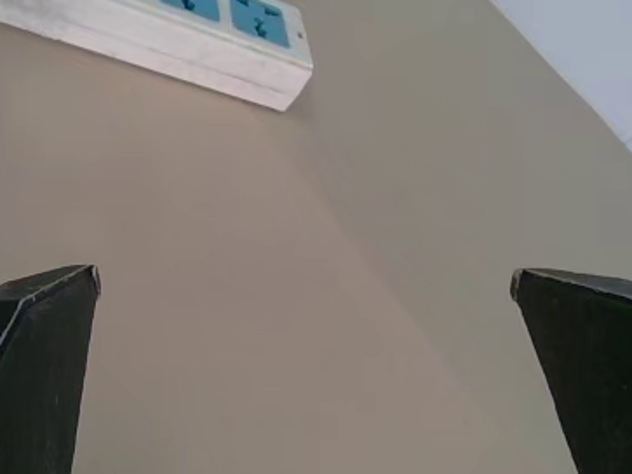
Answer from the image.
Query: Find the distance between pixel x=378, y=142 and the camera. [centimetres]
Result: 45.2 centimetres.
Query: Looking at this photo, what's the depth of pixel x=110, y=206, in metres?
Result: 0.292 metres.
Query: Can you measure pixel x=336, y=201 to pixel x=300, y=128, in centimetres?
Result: 5.2 centimetres.
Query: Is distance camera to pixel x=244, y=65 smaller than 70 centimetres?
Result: Yep.
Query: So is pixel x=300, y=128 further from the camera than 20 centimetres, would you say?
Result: Yep.
